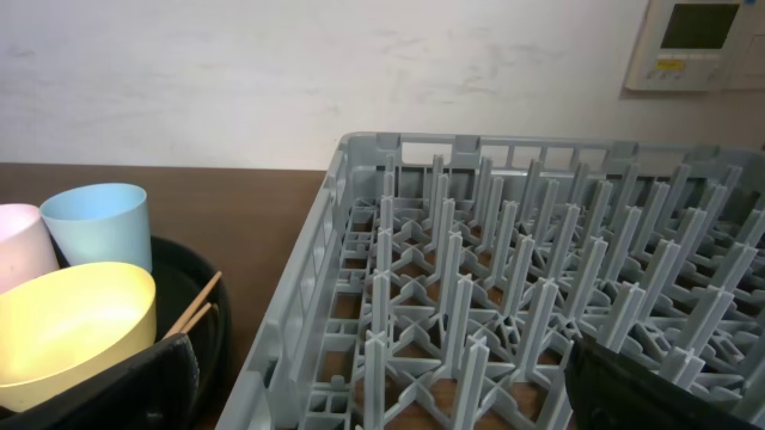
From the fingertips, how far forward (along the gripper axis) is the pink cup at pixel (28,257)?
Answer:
0.186 m
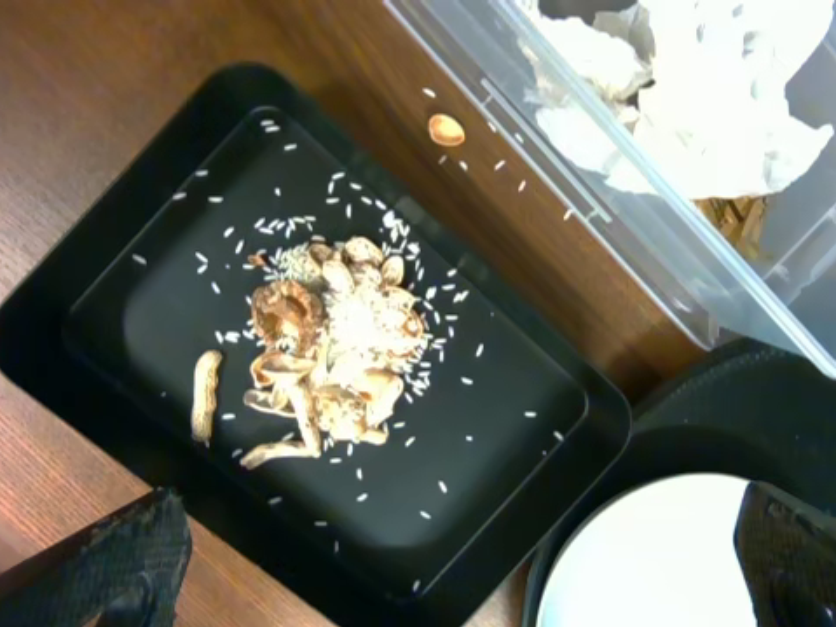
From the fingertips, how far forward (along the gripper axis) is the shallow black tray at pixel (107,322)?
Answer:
0.193 m
